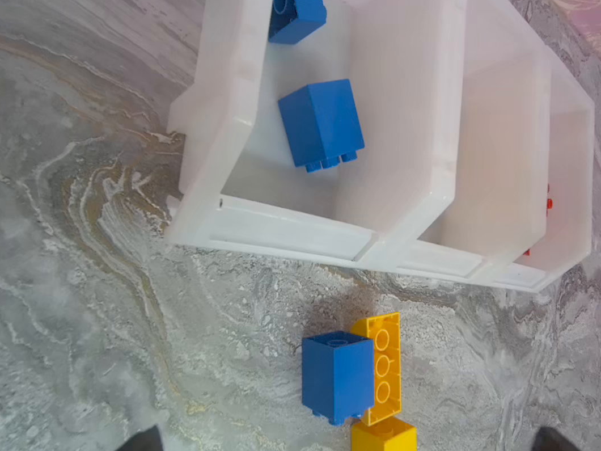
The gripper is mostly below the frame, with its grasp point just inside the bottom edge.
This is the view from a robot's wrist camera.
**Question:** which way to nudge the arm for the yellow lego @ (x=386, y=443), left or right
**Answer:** right

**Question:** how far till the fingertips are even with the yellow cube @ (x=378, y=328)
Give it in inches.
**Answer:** 5

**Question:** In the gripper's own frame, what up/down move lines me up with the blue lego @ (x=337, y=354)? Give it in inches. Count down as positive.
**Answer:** 3

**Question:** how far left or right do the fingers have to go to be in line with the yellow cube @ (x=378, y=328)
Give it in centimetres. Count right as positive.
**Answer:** 2

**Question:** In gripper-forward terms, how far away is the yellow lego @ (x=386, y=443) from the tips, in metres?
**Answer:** 0.10

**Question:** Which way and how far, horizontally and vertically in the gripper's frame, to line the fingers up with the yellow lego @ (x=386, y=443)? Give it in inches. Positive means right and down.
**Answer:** (1, 5)

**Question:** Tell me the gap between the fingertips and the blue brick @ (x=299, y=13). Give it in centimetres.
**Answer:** 19

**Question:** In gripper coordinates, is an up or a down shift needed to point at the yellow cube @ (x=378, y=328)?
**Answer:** down

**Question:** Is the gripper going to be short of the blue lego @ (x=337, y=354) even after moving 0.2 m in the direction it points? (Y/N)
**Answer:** N

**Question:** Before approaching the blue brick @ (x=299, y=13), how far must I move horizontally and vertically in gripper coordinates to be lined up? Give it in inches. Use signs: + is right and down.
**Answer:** (-1, -4)

